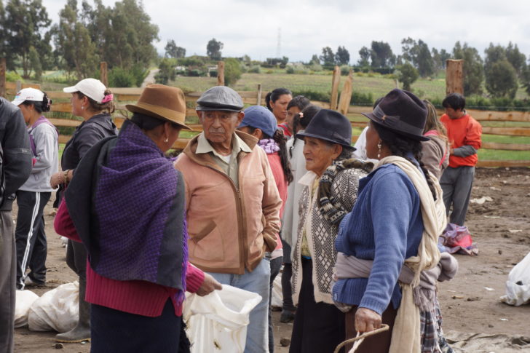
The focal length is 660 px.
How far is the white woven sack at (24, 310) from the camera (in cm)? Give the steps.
Endpoints: (26, 289), (24, 326)
Physical size ≈ 31.7 cm
Apparent size = √((26 - 24)² + (326 - 289)²) = 37 px
Distance from the camera = focal length · physical size / apparent size = 660 · 31.7 / 37 = 565.5 cm
